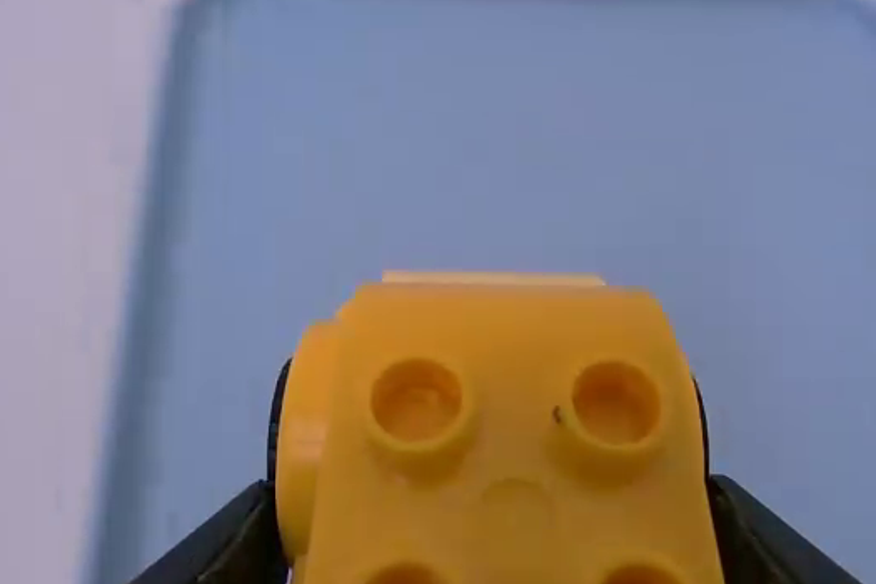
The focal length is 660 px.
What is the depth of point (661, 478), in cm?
7.2
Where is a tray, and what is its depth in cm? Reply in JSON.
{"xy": [524, 139], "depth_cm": 21.6}
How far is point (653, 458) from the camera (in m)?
0.072
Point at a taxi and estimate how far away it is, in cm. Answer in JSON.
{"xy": [513, 458], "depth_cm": 7.1}
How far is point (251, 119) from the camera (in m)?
0.204
